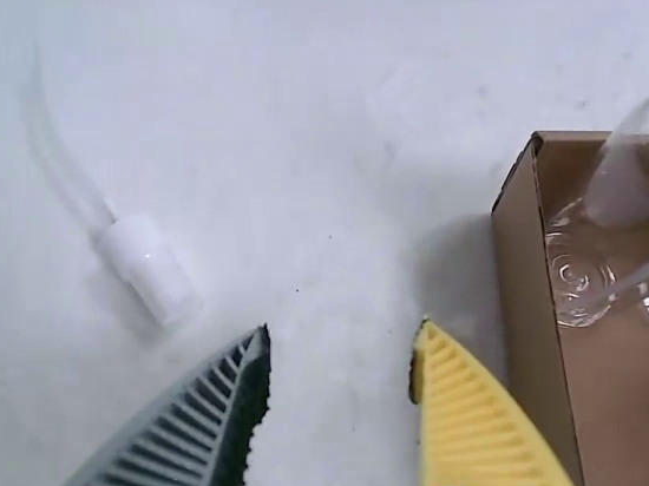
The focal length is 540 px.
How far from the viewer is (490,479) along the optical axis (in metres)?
0.083

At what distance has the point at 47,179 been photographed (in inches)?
8.30

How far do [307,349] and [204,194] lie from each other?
7.4 centimetres

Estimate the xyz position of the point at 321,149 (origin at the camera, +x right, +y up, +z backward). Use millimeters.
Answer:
(-1, 39, -225)

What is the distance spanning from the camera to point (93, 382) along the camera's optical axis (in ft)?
0.609

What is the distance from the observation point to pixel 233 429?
0.103m

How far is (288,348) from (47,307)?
0.295ft

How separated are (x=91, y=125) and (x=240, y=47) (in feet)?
0.242

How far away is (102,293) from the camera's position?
0.646 feet

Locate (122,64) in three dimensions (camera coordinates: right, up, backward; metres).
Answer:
(-0.089, 0.078, -0.233)

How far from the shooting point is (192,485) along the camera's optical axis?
0.089 meters

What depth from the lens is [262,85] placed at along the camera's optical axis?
0.768ft

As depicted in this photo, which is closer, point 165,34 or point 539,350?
point 539,350

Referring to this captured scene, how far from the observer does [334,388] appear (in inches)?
7.50

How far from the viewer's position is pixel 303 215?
0.213 m

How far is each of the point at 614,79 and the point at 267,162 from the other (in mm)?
160

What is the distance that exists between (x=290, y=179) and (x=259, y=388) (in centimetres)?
11.4

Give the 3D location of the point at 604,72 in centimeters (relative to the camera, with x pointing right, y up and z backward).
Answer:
(12.5, 7.6, -24.8)

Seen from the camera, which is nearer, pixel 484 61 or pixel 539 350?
pixel 539 350

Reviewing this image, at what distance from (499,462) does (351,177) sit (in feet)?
0.489
